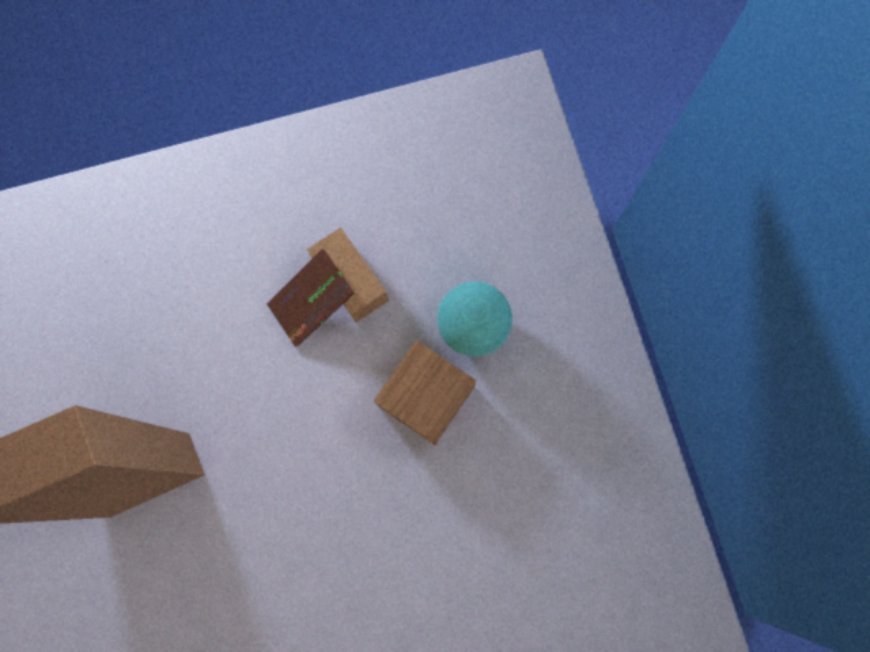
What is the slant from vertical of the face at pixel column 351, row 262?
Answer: 90°
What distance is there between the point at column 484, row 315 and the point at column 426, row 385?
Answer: 3.1 in
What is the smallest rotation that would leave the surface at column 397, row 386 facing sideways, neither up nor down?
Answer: 90°
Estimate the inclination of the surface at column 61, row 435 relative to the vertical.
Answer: 90°
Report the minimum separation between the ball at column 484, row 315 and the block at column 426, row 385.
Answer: 0.5 in
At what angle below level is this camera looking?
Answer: 77°
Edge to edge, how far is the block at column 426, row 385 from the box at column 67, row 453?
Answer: 6.5 in
